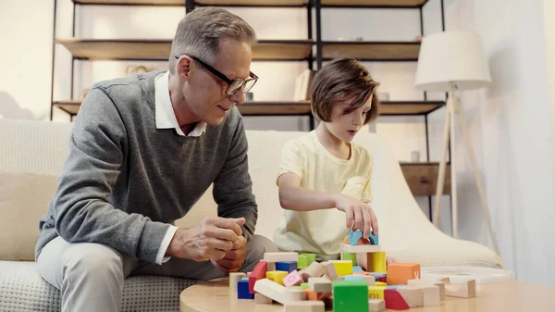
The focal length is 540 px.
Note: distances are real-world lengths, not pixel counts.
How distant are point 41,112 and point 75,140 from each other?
2.85 meters

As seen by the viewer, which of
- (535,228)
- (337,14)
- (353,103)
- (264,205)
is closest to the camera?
(353,103)

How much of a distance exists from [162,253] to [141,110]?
1.38 feet

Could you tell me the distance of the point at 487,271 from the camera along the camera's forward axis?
52.1 inches

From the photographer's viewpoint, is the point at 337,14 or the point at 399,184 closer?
the point at 399,184

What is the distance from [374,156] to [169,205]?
1.06 m

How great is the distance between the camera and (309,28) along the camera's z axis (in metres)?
4.12

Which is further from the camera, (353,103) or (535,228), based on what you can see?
(535,228)

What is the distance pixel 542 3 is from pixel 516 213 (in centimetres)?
111

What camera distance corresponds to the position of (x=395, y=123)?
4133 millimetres

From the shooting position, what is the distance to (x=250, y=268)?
148 centimetres

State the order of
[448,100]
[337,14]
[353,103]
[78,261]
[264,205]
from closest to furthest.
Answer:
1. [78,261]
2. [353,103]
3. [264,205]
4. [448,100]
5. [337,14]

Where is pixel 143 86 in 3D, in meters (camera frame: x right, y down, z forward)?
(-0.36, -0.19, 1.45)

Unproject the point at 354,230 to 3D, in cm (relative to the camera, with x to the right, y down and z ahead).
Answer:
(17, 16, 119)

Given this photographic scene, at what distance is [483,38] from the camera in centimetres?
342

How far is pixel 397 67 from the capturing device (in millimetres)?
4188

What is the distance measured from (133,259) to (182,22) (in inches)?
24.4

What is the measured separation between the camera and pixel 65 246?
48.4 inches

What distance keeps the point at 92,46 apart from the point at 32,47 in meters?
0.54

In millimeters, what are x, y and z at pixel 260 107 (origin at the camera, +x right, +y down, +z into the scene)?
(-119, -333, 3746)

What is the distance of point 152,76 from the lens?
1.50 m

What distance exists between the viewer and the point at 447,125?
3299mm

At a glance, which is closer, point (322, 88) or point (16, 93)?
point (322, 88)
